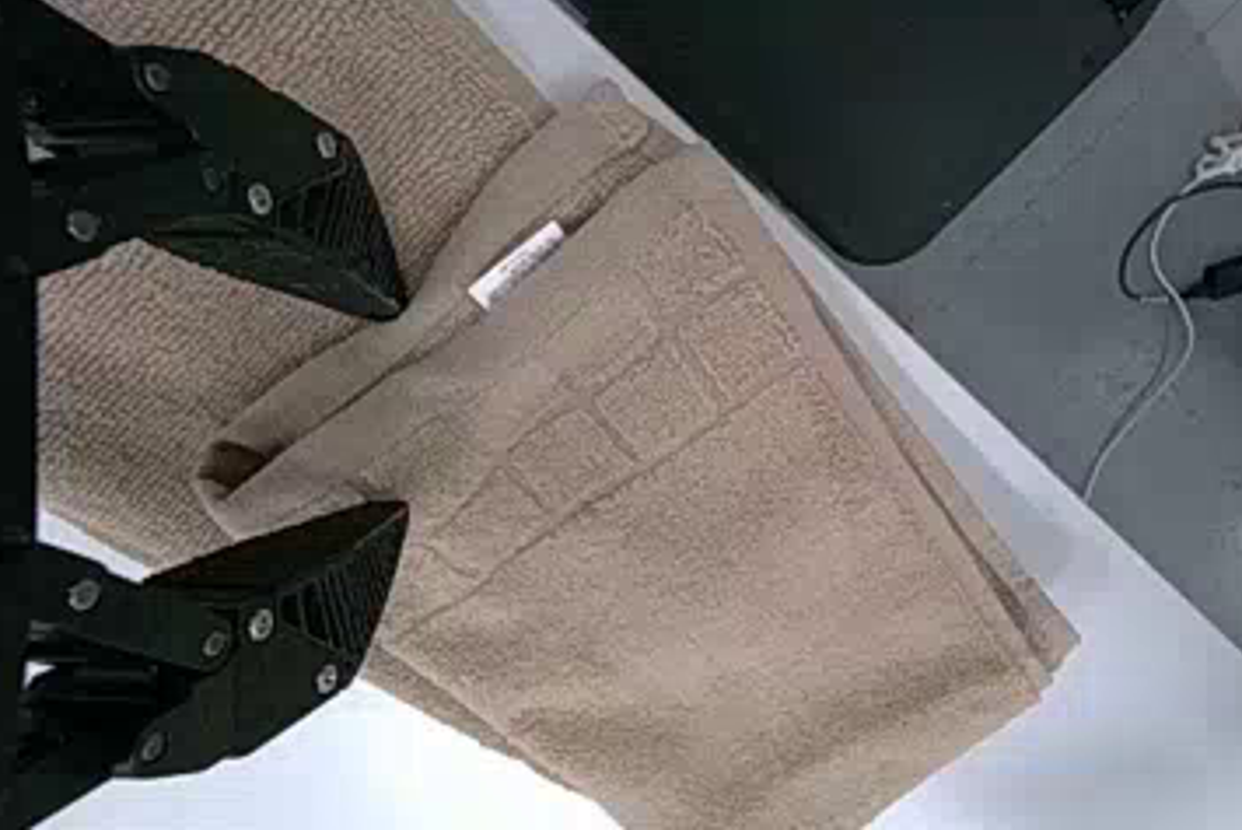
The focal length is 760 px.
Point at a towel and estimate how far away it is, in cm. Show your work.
Location: (736, 621)
Edges: (448, 698), (872, 383)
Span in pixels = √((872 - 448)² + (698 - 383)²) = 528 px
Real span ≈ 17.0 cm
Depth = focal length × real span / span in pixels = 760 × 17.0 / 528 = 24.5 cm
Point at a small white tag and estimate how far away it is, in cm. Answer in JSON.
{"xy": [516, 267], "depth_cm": 19.4}
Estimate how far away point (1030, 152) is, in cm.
106.2
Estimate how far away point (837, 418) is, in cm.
22.8
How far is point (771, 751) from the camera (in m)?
0.295
